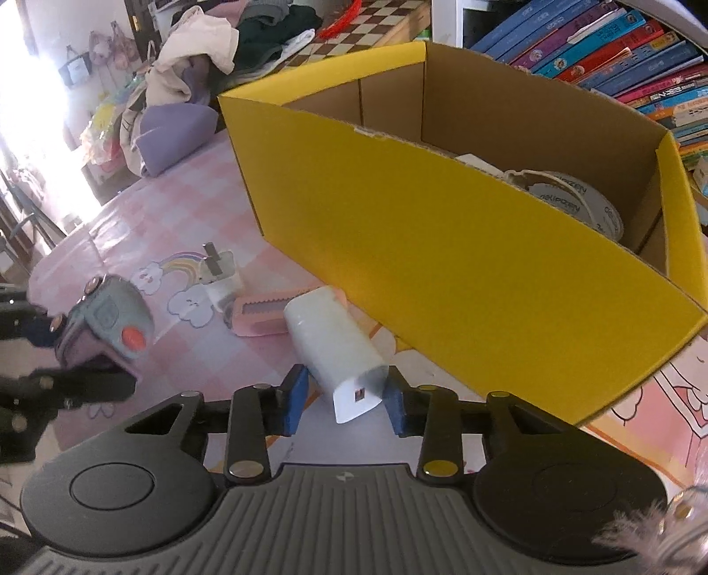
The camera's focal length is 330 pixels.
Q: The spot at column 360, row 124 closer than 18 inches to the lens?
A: Yes.
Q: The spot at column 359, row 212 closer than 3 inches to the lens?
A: No.
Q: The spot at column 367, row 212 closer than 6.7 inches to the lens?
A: Yes.
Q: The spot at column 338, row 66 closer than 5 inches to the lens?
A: No.
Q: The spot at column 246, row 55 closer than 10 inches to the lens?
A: No.
